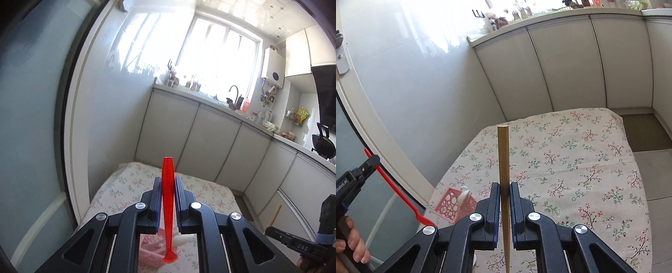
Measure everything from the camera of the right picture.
Q: In this photo, does the pink basket at x=450, y=204 lie less than 200 mm from the point the shot was taken from? Format: JSON
A: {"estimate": false}
Q: Which of the two, the floral cloth at x=571, y=169 or the point at x=612, y=178, is further from the camera? Format: JSON
A: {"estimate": "floral cloth at x=571, y=169"}
Q: Tell me how far it is between the floral cloth at x=571, y=169 and the pink basket at x=450, y=204. Give it in mm. Format: JSON
A: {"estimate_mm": 318}
Q: Does the point at x=394, y=105 appear closer to the camera than the wooden chopstick at x=504, y=169 in this picture? Format: JSON
A: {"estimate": false}
Q: How far back from the lens is the white utensil at x=464, y=196? Give it in mm. Format: JSON
A: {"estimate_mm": 252}
Q: For this image, is the point at x=469, y=89 less than 600 mm away from the camera? Format: JSON
A: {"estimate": false}
Q: Estimate the distance between the camera and the point at x=518, y=104. Give it in mm. Format: JSON
A: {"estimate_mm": 1137}
Q: Which has the larger depth value, the point at x=525, y=135 or the point at x=417, y=198? Format: JSON
A: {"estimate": "point at x=525, y=135"}
